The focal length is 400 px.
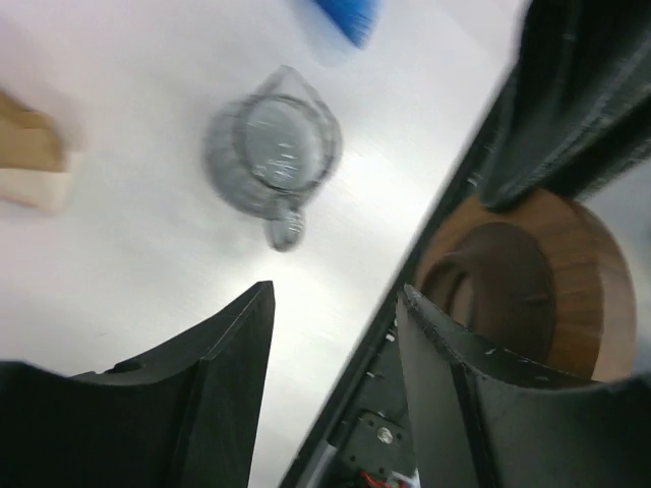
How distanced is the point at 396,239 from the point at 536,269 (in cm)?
30.9

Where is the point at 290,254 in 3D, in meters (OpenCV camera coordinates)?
(-0.039, 0.010, 0.387)

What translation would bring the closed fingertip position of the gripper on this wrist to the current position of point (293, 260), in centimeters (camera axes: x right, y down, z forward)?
(-3.7, -0.3, 23.9)

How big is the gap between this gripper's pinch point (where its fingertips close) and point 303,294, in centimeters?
24.8

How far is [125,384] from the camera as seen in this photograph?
0.162 ft

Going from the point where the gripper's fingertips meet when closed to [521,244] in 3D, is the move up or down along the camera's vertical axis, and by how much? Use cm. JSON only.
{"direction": "up", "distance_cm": 1.9}

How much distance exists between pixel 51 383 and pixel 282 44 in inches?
15.44

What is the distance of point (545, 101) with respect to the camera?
13.6cm

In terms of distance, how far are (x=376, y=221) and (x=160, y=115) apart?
0.23 meters

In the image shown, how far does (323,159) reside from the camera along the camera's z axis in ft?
1.30

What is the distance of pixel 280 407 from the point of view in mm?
391

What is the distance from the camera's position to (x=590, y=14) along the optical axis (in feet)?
0.41

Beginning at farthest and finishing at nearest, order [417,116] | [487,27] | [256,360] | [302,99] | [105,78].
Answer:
[487,27] > [417,116] > [302,99] > [105,78] > [256,360]

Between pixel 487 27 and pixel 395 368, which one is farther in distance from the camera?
pixel 487 27

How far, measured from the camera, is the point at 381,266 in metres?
0.42

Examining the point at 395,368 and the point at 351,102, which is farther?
the point at 395,368

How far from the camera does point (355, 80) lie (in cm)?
40.3

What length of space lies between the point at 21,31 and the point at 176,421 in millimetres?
372

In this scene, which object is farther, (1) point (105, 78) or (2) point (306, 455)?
(2) point (306, 455)

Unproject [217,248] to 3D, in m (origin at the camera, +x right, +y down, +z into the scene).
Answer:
(-0.103, 0.004, 0.362)

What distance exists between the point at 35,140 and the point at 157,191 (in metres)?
0.09

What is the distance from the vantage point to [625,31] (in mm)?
115

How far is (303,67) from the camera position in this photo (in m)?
0.38

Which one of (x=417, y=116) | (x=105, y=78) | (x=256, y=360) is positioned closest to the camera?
(x=256, y=360)

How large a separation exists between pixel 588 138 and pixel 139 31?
1.149 feet

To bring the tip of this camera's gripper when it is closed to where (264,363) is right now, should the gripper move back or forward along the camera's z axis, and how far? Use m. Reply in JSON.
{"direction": "back", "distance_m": 0.018}

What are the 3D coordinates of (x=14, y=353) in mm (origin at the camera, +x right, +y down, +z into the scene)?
(-248, 85, 309)
